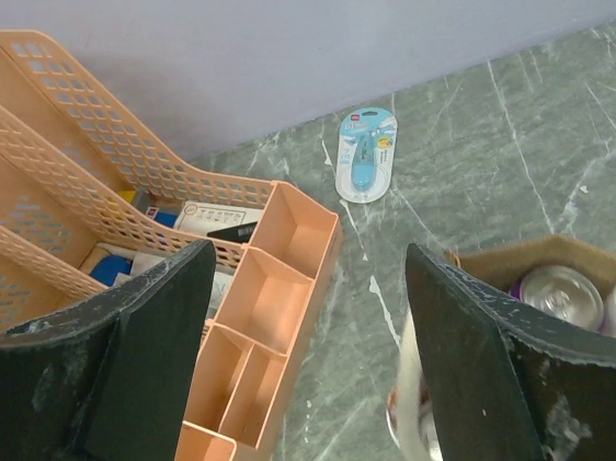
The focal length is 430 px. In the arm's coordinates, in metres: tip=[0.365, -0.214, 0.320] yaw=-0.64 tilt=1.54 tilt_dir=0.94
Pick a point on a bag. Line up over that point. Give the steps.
Bag: at (550, 262)
Going straight down, the gripper lands at: (380, 429)
Error right in the picture ≈ 0.147 m
Error up in the picture ≈ 0.093 m
Picture right, in the arm's axes = (cos(yaw), sin(yaw)) = (cos(-0.64), sin(-0.64)) = (0.802, -0.597)
Picture up, in the arm's axes = (-sin(yaw), cos(yaw)) = (0.597, 0.802)
Move = error right × picture right + error up × picture up = 0.147 × (0.802, -0.597) + 0.093 × (0.597, 0.802) = (0.173, -0.013) m
Target = tip + move = (0.365, -0.214) + (0.173, -0.013) = (0.538, -0.227) m
Length of the move = √(0.173² + (-0.013)²) = 0.173 m
Lined up before moving (within 0.02 m)? 0.173 ≥ 0.02, so no
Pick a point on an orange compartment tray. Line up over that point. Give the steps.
Orange compartment tray: at (260, 319)
Going straight down, the gripper lands at: (380, 429)
Error right in the picture ≈ -0.113 m
Error up in the picture ≈ 0.100 m
Picture right, in the arm's axes = (cos(yaw), sin(yaw)) = (cos(-0.64), sin(-0.64)) = (0.802, -0.597)
Picture up, in the arm's axes = (-sin(yaw), cos(yaw)) = (0.597, 0.802)
Move = error right × picture right + error up × picture up = -0.113 × (0.802, -0.597) + 0.100 × (0.597, 0.802) = (-0.031, 0.148) m
Target = tip + move = (0.365, -0.214) + (-0.031, 0.148) = (0.334, -0.066) m
Length of the move = √((-0.031)² + 0.148²) = 0.151 m
Lined up before moving (within 0.02 m)? 0.151 ≥ 0.02, so no
